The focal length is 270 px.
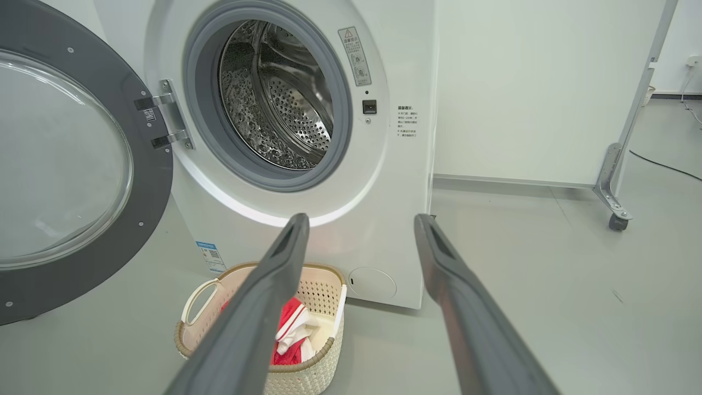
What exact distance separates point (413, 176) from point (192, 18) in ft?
1.405

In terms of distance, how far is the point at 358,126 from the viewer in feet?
1.400

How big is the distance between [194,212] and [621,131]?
1224mm

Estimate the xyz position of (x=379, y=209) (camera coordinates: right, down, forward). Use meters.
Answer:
(0.052, -0.011, 0.476)

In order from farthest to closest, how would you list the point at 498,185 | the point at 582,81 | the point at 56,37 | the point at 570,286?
the point at 498,185
the point at 582,81
the point at 570,286
the point at 56,37

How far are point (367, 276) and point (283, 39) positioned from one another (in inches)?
26.42

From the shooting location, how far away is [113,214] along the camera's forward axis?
0.430 meters

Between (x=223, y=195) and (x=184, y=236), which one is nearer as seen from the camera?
(x=223, y=195)

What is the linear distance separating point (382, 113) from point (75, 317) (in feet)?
2.985

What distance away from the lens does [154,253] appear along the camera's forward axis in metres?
0.884

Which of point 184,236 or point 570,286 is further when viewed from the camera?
point 184,236

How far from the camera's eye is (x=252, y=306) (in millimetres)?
69

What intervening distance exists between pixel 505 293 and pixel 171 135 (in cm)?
80.6

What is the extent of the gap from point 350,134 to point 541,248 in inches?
26.98

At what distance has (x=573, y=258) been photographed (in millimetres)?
719

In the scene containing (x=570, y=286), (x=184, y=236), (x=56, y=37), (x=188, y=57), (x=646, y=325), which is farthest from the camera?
(x=184, y=236)

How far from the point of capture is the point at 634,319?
0.545 meters

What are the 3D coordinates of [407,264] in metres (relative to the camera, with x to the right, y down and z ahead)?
(0.112, 0.094, 0.527)

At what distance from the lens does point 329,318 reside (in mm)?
608

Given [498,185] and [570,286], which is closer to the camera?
[570,286]

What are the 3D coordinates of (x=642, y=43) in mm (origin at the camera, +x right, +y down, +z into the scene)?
(774, -454, 652)

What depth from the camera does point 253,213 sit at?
583mm

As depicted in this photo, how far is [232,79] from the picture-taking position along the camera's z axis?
70.4cm
